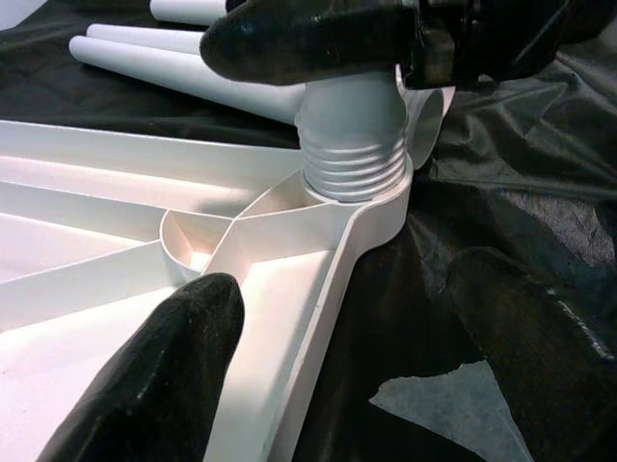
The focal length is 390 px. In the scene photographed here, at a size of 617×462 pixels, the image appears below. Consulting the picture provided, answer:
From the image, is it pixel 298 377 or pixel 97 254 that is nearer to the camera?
pixel 298 377

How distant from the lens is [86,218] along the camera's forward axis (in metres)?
0.226

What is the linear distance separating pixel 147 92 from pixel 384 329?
28.4cm

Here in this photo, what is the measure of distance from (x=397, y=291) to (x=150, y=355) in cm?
14.1

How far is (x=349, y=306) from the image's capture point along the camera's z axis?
0.184 metres

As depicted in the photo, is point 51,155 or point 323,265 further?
point 51,155

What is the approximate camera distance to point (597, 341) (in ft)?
0.199

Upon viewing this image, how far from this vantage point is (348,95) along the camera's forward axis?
0.148 meters

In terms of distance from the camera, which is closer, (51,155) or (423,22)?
(423,22)

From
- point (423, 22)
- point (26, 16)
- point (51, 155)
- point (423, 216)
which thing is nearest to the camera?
point (423, 22)

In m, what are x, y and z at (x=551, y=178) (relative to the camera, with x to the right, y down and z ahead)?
(0.132, -0.029, 0.214)

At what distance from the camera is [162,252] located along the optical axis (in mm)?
184

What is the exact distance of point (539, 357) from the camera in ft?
0.230

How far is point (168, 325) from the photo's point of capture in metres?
0.069

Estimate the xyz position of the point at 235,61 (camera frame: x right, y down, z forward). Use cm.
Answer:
(-2.7, -5.9, 13.6)

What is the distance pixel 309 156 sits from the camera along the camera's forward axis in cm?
17.7

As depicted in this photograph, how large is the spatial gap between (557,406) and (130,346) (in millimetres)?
73

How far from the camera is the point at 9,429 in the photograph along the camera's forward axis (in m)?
0.164

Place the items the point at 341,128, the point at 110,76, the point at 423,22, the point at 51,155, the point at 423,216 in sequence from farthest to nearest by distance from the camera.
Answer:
the point at 110,76 → the point at 51,155 → the point at 423,216 → the point at 341,128 → the point at 423,22

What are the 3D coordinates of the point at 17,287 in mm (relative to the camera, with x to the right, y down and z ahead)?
(-142, 27, 185)

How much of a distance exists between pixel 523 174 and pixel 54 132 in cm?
29.8

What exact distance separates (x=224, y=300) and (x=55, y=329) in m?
0.151

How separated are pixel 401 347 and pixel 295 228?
0.072m
